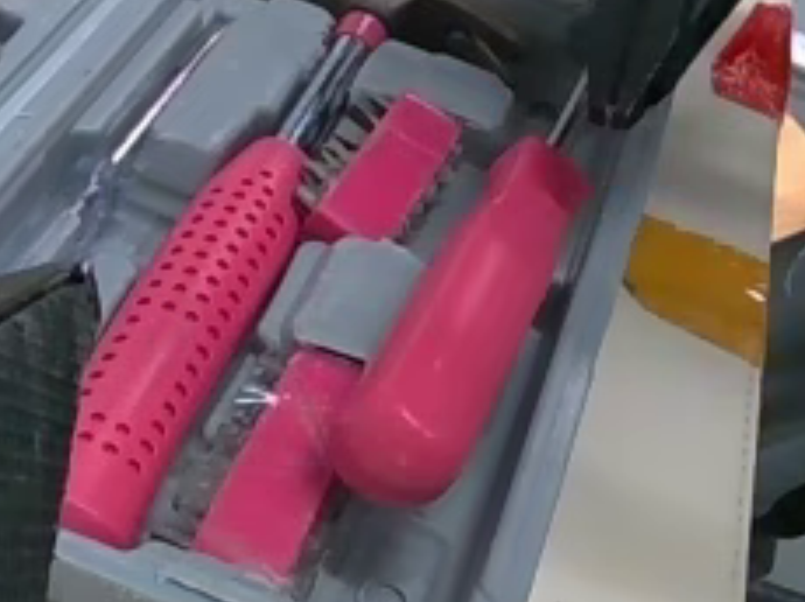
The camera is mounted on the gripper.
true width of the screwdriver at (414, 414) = 0.8 inches
